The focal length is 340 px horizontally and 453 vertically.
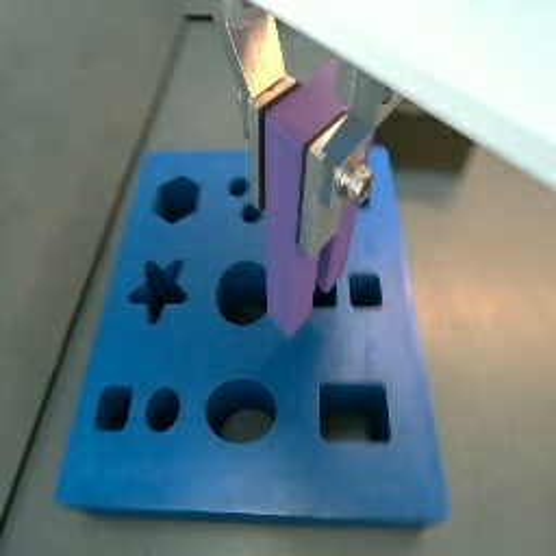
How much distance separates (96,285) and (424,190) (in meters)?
0.339

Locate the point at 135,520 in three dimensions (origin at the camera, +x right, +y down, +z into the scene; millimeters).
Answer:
(-96, 128, 239)

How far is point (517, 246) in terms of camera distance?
0.318 meters

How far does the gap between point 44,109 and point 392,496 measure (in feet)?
1.198

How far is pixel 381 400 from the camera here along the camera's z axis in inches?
8.97

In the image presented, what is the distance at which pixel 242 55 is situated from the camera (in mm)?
121

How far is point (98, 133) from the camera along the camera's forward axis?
0.356m

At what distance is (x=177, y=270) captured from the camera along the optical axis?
0.902 ft

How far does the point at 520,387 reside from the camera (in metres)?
0.264

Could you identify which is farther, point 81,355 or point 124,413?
point 81,355

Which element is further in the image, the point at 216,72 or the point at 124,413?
the point at 216,72

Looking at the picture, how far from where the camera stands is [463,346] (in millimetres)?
280

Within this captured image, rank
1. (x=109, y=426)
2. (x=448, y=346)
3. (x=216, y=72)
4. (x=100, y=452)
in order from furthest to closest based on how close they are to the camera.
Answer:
(x=216, y=72)
(x=448, y=346)
(x=109, y=426)
(x=100, y=452)

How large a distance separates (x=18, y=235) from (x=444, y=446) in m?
0.358

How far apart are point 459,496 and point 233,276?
20.2 cm

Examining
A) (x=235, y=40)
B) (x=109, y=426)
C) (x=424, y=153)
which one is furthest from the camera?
(x=424, y=153)

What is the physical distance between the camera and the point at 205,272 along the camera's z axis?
0.264 metres

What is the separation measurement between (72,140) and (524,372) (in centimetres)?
43.0

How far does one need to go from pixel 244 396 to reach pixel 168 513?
75 millimetres

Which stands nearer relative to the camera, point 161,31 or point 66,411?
point 66,411

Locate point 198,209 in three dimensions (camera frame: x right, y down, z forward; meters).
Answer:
(-0.062, -0.046, 0.292)

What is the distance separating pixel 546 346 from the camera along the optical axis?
0.906 feet

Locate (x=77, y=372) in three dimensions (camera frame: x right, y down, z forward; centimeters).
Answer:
(-16.7, 5.9, 28.9)
